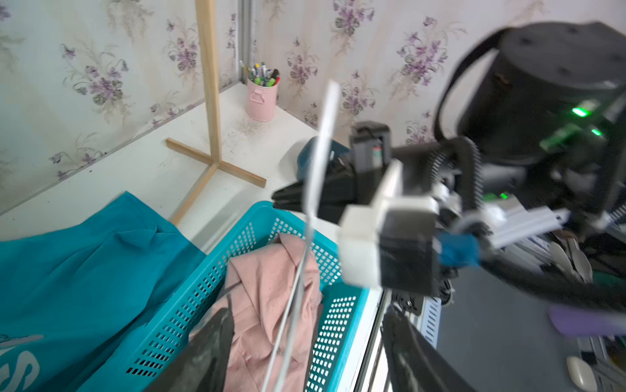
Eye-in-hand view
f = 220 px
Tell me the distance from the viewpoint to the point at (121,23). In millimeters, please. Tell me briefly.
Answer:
It's 454 millimeters away.
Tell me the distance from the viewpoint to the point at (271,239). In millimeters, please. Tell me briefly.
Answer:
It's 467 millimeters away.
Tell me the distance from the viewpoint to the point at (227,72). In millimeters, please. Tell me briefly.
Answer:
It's 774 millimeters away.
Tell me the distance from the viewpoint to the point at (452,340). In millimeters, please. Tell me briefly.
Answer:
It's 490 millimeters away.
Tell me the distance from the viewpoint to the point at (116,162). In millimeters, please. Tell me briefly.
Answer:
It's 517 millimeters away.
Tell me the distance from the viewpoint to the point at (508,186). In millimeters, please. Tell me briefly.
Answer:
It's 186 millimeters away.
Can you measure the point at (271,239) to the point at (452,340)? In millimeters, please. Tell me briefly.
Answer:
455 millimeters
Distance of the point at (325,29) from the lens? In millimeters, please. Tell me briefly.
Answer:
The camera is 624 millimeters from the point at (325,29).
